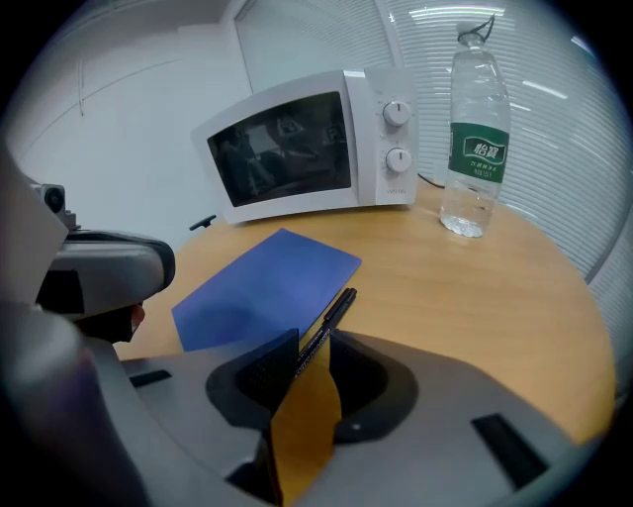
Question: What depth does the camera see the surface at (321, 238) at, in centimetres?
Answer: 24.7

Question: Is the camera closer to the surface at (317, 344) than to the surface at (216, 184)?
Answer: Yes.

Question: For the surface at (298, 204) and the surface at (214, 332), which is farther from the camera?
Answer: surface at (298, 204)

